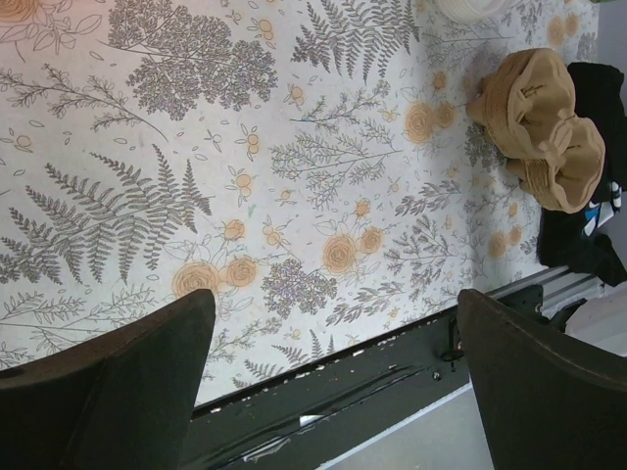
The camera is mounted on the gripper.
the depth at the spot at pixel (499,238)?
22.4 inches

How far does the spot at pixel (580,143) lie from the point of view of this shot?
20.1 inches

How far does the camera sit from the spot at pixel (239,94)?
14.3 inches

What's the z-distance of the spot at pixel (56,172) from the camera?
12.2 inches

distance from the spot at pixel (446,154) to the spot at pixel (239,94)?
10.1 inches

